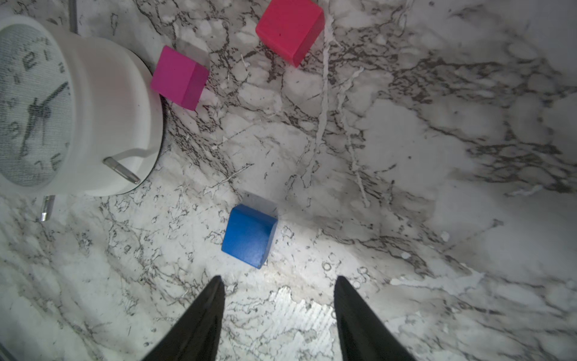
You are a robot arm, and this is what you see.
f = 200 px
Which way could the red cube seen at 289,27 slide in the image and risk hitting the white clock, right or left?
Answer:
Left
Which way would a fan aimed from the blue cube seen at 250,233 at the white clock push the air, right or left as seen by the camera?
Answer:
Left
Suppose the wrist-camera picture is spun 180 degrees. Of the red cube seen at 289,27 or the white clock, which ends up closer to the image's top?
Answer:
The white clock
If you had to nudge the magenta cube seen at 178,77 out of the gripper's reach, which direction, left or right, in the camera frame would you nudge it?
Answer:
Left
